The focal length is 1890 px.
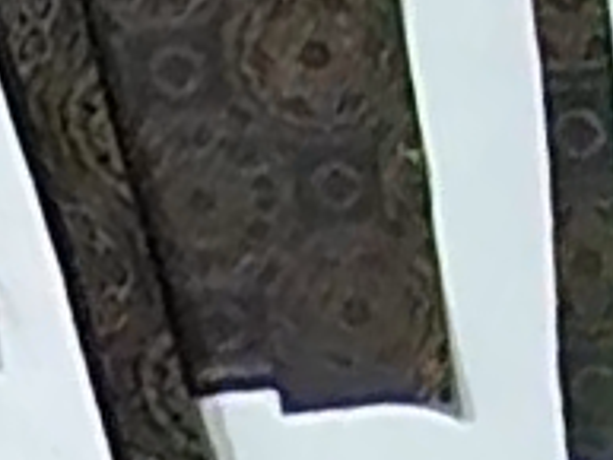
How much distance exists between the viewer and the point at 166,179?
26.07 inches

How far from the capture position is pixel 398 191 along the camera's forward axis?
662 mm

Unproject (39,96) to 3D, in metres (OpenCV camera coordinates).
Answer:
(-0.091, -0.046, 0.659)

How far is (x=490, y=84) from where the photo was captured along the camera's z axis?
0.643 m

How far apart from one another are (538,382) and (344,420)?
2.83 inches

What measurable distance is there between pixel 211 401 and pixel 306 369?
3.6 cm

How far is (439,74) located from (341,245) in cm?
7.2

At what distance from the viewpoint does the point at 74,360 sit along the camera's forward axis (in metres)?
0.687

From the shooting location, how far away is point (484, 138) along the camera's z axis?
2.132 ft

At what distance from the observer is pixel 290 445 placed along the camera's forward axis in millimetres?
690

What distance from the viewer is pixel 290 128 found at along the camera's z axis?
25.64 inches

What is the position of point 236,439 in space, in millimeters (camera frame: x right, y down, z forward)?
(-25, 76, 690)

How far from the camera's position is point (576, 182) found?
656mm

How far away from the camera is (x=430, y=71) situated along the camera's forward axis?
2.108 ft

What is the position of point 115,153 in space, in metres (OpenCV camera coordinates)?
(-0.066, -0.026, 0.661)

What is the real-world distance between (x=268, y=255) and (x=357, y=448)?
0.081 metres

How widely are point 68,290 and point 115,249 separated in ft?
0.078

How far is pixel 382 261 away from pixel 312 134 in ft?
0.179
